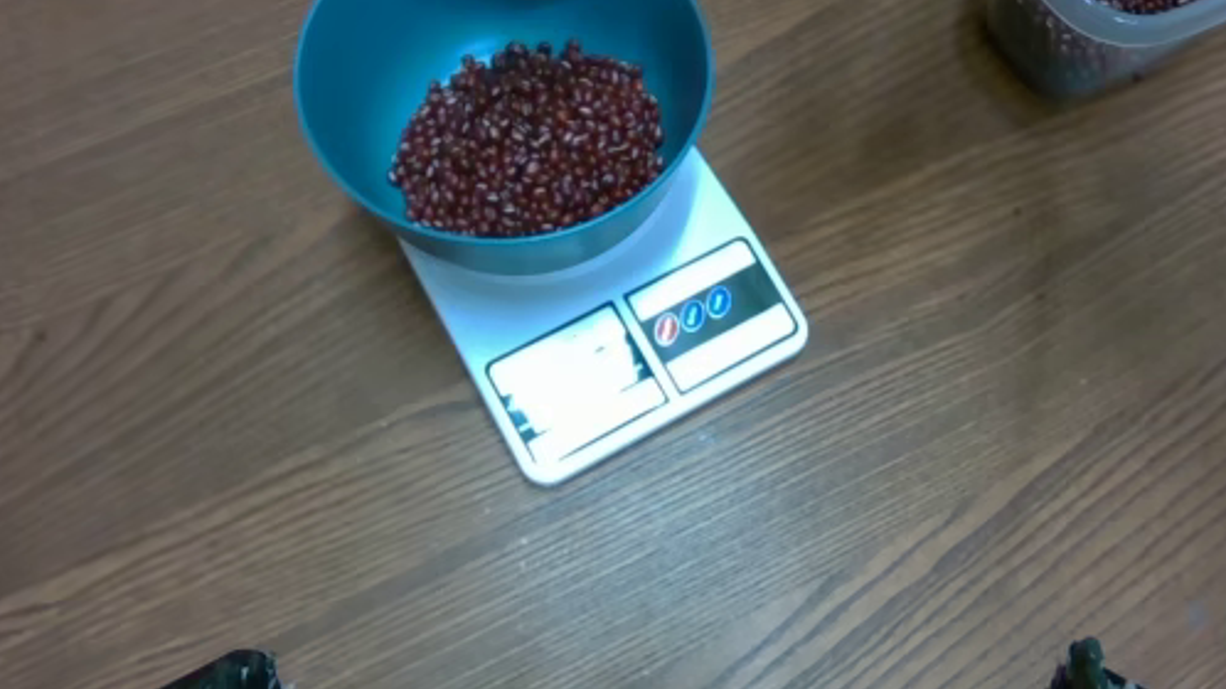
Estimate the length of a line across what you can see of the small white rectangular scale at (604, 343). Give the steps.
Actual size ≈ 15.2 cm
Opposite edges: (468, 372), (746, 224)
Apparent size = √((746 - 468)² + (372 - 224)²) = 315 px
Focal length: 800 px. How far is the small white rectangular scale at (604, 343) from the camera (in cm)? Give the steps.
Distance from the camera = focal length · actual size / apparent size = 800 · 15.2 / 315 = 38.6 cm
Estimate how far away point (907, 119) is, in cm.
44.4
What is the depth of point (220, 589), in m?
0.352
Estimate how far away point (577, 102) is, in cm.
36.6
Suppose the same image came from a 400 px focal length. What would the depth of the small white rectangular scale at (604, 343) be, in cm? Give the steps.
Distance from the camera = focal length · actual size / apparent size = 400 · 15.2 / 315 = 19.3 cm
